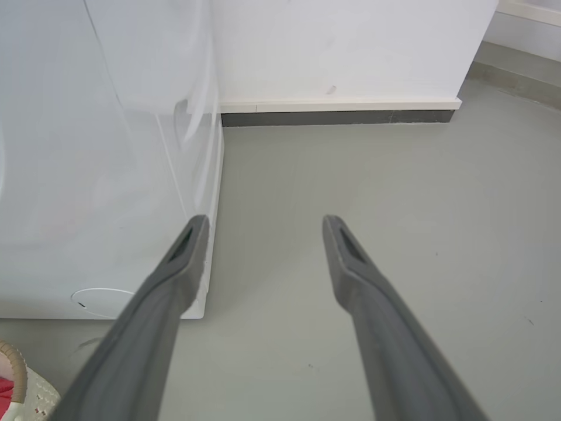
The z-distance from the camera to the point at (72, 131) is 7 inches.
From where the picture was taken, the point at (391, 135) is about 33 inches away.
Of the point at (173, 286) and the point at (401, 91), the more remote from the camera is the point at (401, 91).
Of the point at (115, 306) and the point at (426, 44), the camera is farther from the point at (426, 44).
